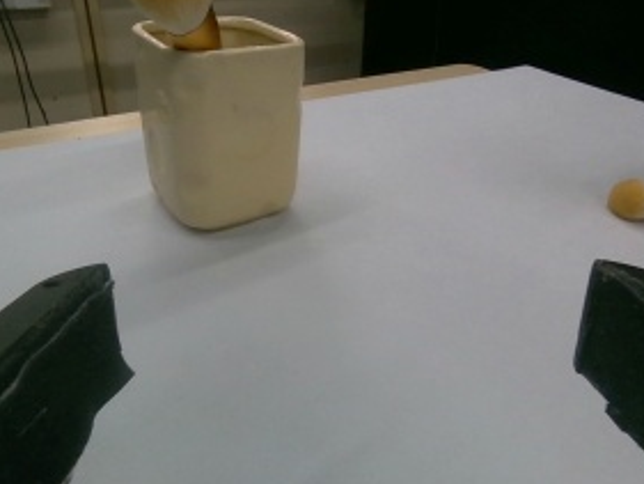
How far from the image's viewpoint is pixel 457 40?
1.477m

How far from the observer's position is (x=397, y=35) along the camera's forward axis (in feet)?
4.926

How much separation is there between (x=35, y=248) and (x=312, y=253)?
162 millimetres

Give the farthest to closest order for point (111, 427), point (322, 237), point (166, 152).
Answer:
1. point (322, 237)
2. point (166, 152)
3. point (111, 427)

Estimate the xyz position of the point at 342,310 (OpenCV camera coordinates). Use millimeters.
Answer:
(10, 36, 259)

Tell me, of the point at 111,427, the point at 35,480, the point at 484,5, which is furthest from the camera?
the point at 484,5

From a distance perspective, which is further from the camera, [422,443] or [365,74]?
[365,74]

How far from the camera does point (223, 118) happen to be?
26.5 cm

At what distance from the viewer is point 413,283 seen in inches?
11.18

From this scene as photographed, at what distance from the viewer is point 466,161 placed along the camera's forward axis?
427 mm

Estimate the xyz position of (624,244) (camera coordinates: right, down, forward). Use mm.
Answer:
(200, 2, 337)

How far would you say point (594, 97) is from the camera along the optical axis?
2.010 ft

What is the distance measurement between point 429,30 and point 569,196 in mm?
1301

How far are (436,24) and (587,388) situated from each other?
4.938 ft

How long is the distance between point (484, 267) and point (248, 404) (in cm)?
16.9

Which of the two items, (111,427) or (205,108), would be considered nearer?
(111,427)

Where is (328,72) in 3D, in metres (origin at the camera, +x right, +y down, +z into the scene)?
(0.024, -0.658, 1.945)

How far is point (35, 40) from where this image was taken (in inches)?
49.39

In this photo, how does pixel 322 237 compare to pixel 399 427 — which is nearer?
pixel 399 427

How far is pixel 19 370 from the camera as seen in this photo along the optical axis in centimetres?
6.2

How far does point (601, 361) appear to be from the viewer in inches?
3.44

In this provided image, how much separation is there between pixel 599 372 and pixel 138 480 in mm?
157

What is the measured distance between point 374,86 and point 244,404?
0.533 metres
